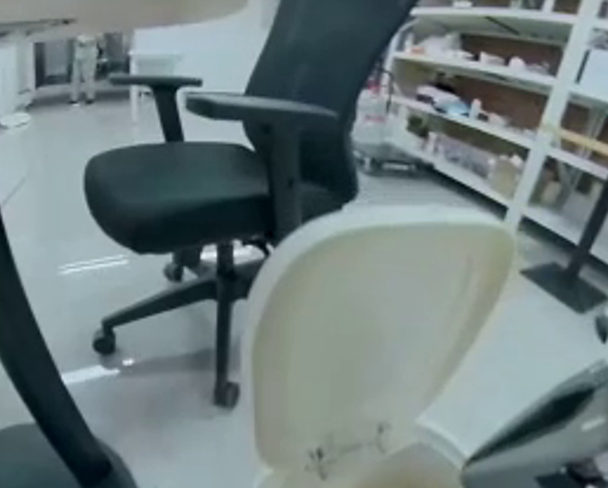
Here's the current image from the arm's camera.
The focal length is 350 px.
Q1. depth of the spot at (x=514, y=38) relative to the spot at (x=585, y=475), how much more
Options: 466.7 centimeters | 237.4 centimeters | 1803.3 centimeters | 917.4 centimeters
A1. 237.4 centimeters

Q2. The spot at (x=562, y=373) and the spot at (x=531, y=225): how much farther off is the second one?
Options: 127.7 centimeters | 276.1 centimeters
A2. 127.7 centimeters

Q3. what is distance of the spot at (x=293, y=83) to the camera
Options: 83.3 centimeters | 139.0 centimeters
A3. 83.3 centimeters

Q4. distance camera the spot at (x=505, y=420)
Options: 71.7 centimeters | 174.2 centimeters | 111.8 centimeters | 46.0 centimeters
A4. 71.7 centimeters

